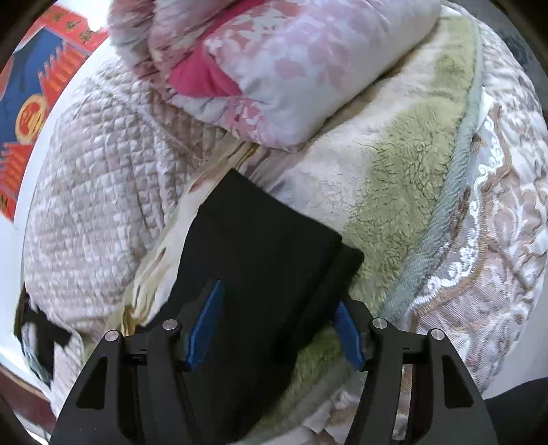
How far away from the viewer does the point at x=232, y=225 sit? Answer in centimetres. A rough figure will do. That's 16 centimetres.
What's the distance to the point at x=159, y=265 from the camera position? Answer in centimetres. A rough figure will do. Estimated at 35 centimetres.
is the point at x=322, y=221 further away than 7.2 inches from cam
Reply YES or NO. NO
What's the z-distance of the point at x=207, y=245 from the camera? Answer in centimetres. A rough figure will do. It's roughly 17 centimetres from the lens.
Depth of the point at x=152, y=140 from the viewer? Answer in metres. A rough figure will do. I'd estimate 0.42 metres.
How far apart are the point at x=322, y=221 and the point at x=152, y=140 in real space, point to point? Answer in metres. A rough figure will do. roughly 0.48 metres
